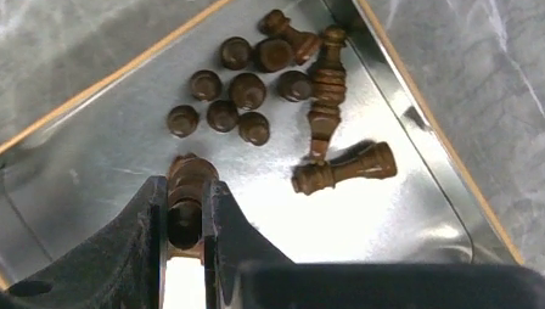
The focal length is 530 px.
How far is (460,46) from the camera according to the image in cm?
27.0

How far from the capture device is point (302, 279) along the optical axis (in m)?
0.04

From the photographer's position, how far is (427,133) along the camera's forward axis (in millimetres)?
268

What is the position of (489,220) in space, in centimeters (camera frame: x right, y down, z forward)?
(8.6, 2.6, 22.5)

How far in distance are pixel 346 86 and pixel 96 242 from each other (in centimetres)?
18.5

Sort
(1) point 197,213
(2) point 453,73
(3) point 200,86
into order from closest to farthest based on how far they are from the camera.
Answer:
1. (1) point 197,213
2. (3) point 200,86
3. (2) point 453,73

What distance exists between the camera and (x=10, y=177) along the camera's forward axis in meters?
0.25

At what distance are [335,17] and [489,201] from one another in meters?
0.12

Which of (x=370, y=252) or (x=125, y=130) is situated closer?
(x=125, y=130)

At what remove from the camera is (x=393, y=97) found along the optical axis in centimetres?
26.3

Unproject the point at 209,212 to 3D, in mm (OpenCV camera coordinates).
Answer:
(-14, 13, 117)

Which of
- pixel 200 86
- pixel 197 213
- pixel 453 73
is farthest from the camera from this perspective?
pixel 453 73

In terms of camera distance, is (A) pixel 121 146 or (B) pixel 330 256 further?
(B) pixel 330 256

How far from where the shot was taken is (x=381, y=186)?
0.897 feet

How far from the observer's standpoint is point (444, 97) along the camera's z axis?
273 millimetres

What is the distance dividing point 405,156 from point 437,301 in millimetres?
243

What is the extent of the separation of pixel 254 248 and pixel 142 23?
0.602 ft

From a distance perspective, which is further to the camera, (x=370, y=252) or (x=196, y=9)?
(x=370, y=252)

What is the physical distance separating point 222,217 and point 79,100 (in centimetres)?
11.1

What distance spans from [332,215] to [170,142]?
8.9cm

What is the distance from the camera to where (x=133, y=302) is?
84mm

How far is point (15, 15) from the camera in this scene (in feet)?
0.79

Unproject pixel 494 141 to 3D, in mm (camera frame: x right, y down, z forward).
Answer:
(111, -7, 280)
